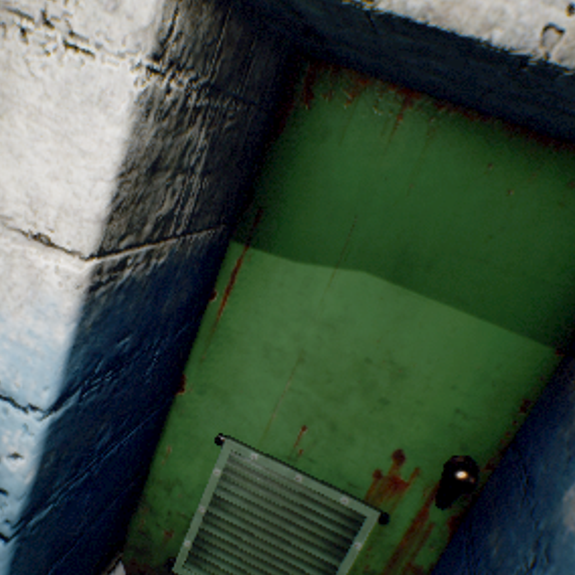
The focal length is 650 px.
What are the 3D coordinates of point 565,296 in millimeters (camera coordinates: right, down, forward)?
(776, 45, 2021)

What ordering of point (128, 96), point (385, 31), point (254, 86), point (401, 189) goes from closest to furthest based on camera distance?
point (128, 96) < point (385, 31) < point (254, 86) < point (401, 189)

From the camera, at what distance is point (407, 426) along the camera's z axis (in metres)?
2.17

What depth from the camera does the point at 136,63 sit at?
108 cm

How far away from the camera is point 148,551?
2.45 metres

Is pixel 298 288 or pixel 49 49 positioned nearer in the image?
pixel 49 49

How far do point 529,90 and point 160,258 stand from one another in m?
0.82

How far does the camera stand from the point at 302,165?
2.10 m

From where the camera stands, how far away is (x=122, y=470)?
202 cm

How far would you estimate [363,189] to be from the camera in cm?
208

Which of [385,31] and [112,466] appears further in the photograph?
[112,466]

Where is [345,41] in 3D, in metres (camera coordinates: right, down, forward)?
(0.10, -0.50, 1.48)

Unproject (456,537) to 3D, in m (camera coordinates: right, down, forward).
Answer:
(0.56, 0.87, 2.24)

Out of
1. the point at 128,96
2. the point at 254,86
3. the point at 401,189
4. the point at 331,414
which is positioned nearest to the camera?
the point at 128,96

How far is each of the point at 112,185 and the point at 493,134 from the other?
1.23 metres

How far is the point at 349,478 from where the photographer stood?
7.33 feet

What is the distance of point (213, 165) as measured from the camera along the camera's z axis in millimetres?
1682

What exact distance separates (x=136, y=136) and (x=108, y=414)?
786mm

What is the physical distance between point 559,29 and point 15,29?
832 mm

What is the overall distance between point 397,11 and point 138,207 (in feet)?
1.93

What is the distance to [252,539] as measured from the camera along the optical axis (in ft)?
7.64

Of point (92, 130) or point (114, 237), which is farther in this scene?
point (114, 237)

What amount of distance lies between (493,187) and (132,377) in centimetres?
116
